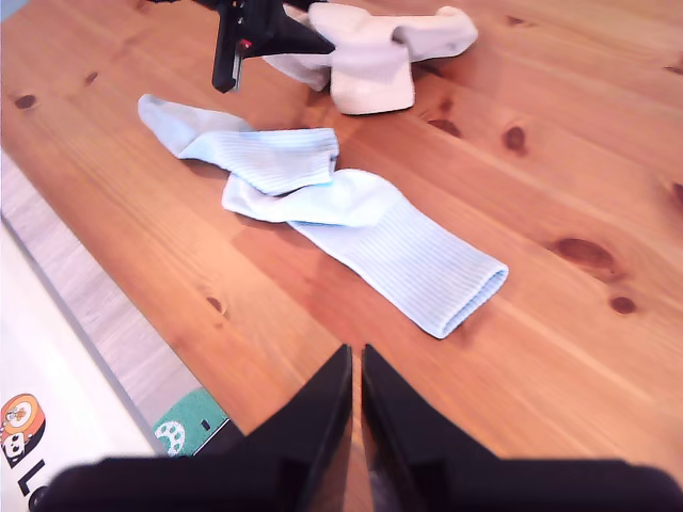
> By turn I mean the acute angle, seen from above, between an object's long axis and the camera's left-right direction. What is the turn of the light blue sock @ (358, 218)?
38 degrees.
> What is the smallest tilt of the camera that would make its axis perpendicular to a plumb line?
58 degrees.
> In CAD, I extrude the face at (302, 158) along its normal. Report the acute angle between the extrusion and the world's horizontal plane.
84 degrees.
